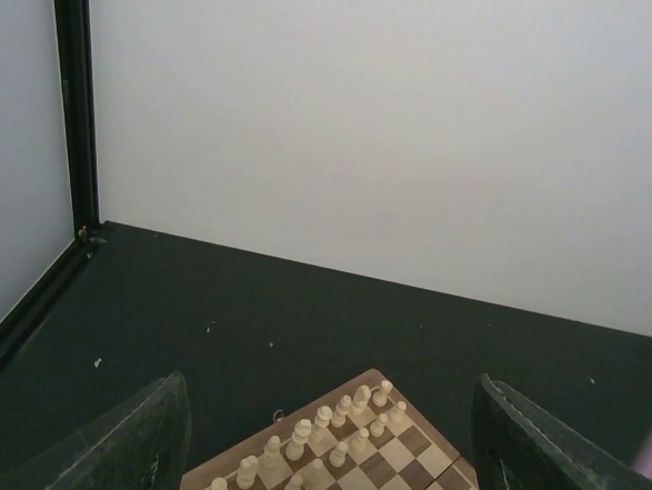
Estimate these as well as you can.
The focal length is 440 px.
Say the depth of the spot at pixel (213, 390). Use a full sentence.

In camera coordinates, the spot at pixel (213, 390) has a depth of 0.502 m.

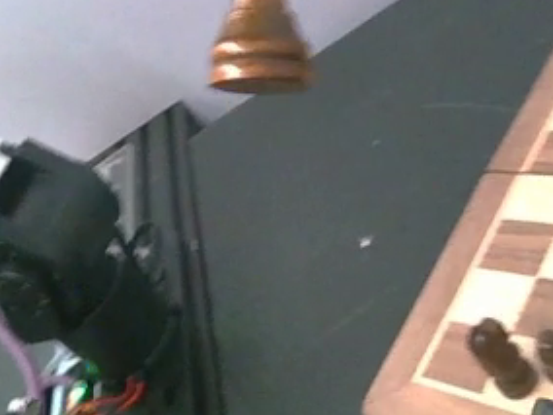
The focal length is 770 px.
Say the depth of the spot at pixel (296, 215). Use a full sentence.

In camera coordinates, the spot at pixel (296, 215) has a depth of 0.511 m.

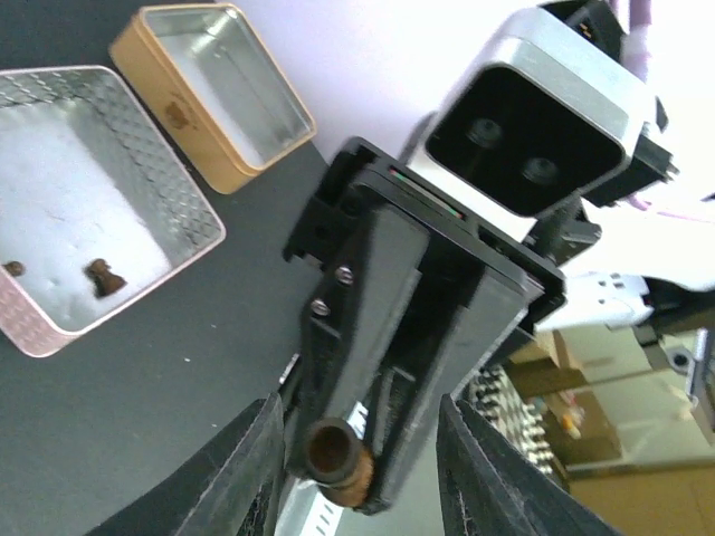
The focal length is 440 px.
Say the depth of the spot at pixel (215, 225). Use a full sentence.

In camera coordinates, the spot at pixel (215, 225) has a depth of 0.401 m.

